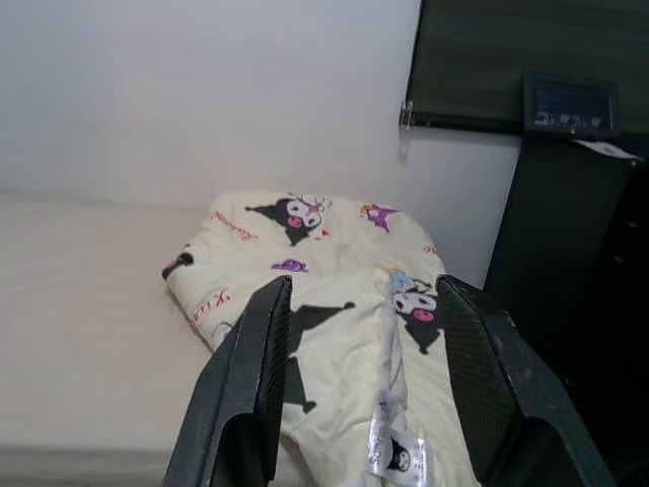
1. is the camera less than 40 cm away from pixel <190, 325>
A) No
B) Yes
A
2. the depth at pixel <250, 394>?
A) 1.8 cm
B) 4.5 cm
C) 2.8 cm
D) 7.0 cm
D
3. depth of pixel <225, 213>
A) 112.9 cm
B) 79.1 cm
A
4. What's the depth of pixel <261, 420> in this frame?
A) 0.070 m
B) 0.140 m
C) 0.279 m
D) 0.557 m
A
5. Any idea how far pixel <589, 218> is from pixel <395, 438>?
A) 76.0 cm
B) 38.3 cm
A
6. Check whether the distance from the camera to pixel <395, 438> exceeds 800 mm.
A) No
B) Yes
A
